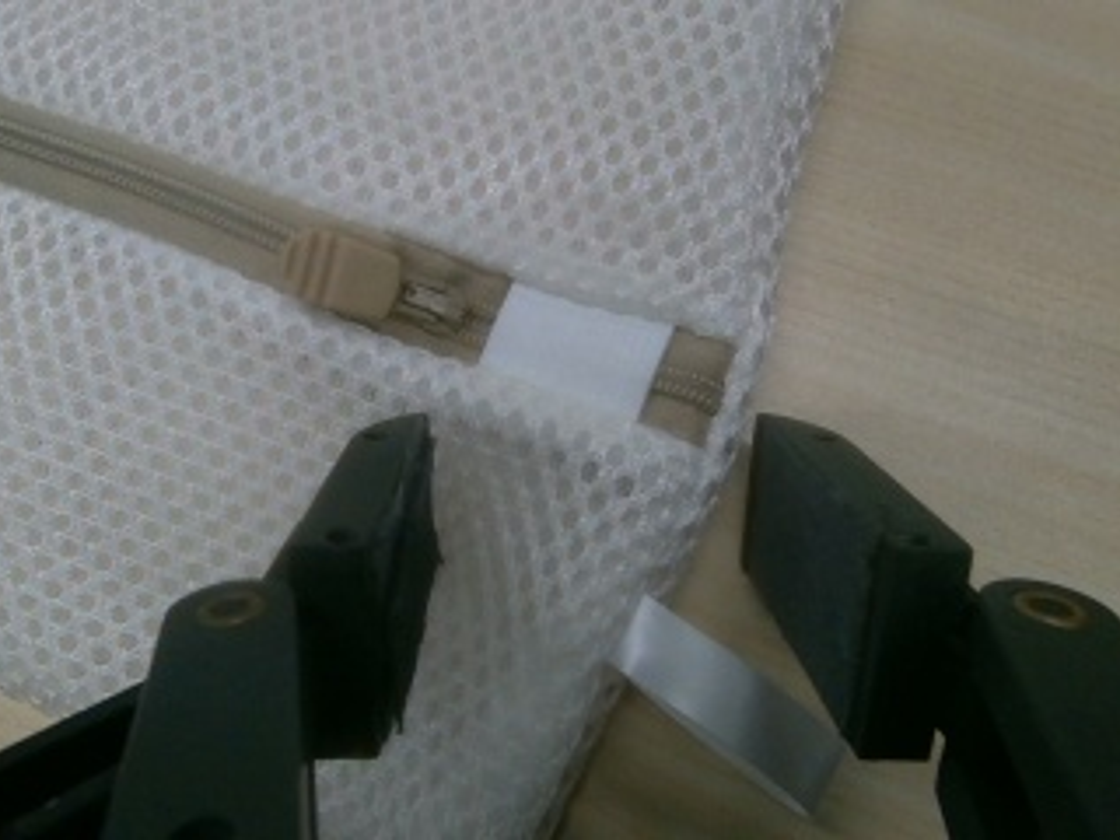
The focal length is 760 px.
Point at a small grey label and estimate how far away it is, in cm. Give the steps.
Pixel: (726, 698)
Edge pixels: (626, 633), (829, 778)
Size in the image = √((829 - 626)² + (778 - 633)²) = 249 px
Physical size ≈ 3.0 cm
Distance from the camera = focal length × physical size / size in the image = 760 × 3.0 / 249 = 9.2 cm
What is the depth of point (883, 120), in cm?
11.8
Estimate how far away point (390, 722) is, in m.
0.073
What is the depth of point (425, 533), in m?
0.090
